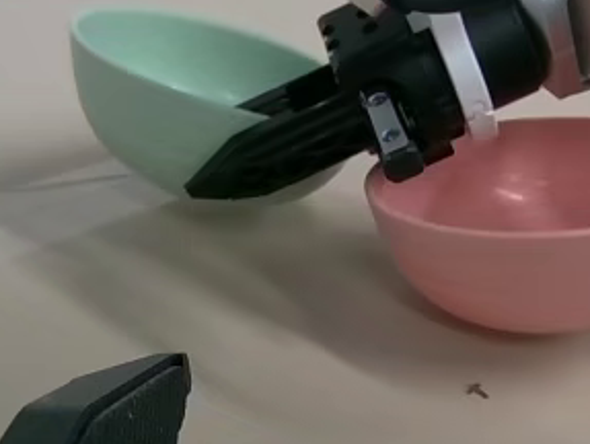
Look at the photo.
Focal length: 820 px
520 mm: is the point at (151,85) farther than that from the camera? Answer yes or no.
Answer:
No
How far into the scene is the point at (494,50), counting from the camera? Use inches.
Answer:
The depth is 11.4 in.
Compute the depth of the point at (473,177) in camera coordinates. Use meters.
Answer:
Roughly 0.356 m.
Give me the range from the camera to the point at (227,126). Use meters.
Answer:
That's 0.320 m.
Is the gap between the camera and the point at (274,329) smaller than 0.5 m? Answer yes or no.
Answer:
Yes
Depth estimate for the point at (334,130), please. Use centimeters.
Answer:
30.6 cm or so.
